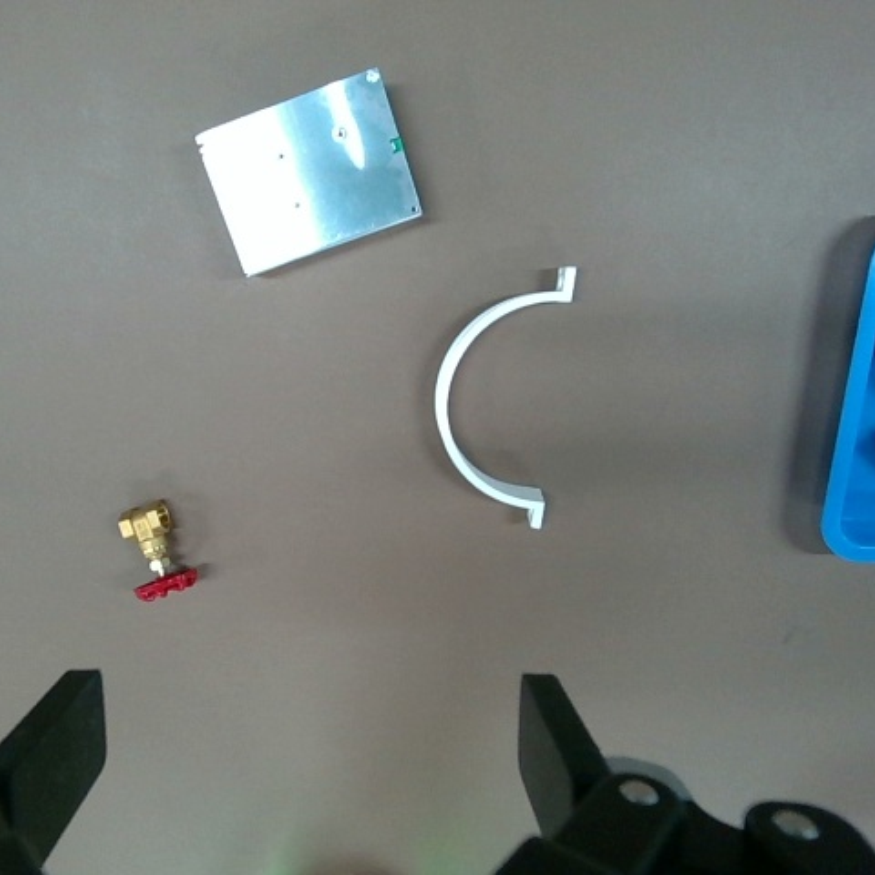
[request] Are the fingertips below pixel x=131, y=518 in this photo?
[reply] yes
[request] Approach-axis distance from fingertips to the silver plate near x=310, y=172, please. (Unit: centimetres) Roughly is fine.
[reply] 33
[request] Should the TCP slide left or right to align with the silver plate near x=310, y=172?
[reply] left
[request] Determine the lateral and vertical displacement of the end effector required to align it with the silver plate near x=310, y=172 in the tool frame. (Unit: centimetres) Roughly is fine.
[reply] left by 2; up by 22
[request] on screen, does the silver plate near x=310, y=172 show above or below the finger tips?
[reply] above
